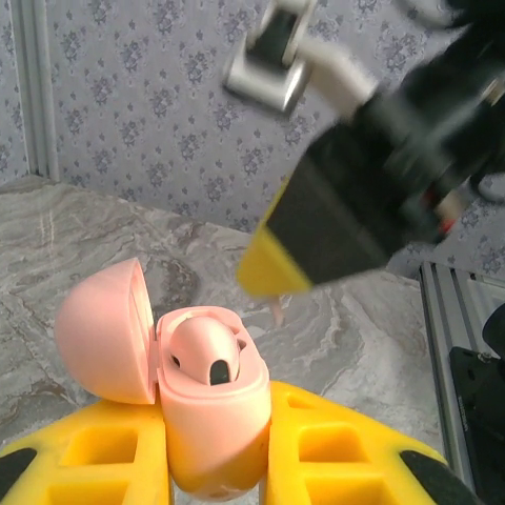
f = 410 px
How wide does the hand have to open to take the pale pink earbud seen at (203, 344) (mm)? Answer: about 13 mm
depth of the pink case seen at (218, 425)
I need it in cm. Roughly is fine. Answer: about 7 cm
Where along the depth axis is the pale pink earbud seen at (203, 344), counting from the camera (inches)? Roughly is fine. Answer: about 3 in
